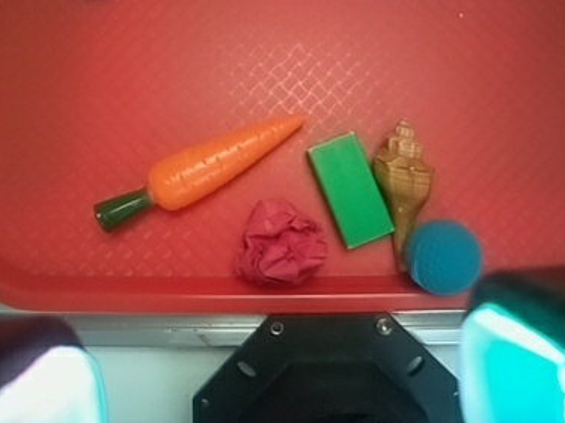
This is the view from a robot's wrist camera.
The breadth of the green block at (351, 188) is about 3.1 centimeters.
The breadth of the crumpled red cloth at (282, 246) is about 4.6 centimeters.
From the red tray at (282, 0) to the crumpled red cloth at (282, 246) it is 14.9 centimeters.
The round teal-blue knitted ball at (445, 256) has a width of 4.4 centimeters.
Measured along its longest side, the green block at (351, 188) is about 6.2 centimeters.
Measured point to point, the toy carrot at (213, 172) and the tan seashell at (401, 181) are 10.6 centimeters apart.
